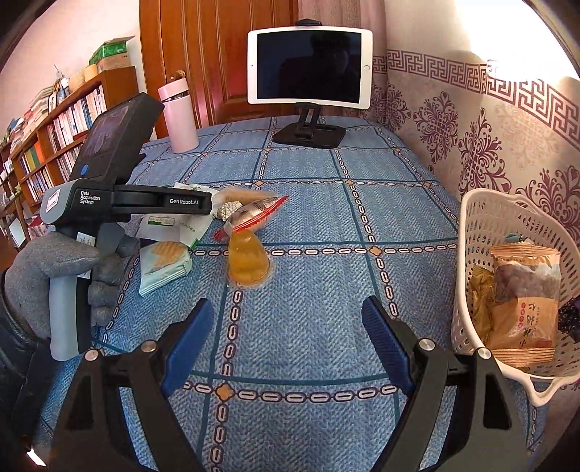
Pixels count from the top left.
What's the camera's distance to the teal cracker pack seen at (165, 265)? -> 0.181 m.
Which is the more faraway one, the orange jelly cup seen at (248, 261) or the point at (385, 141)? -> The point at (385, 141).
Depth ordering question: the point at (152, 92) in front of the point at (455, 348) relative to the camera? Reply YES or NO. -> NO.
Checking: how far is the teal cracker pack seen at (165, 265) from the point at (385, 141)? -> 0.449 m.
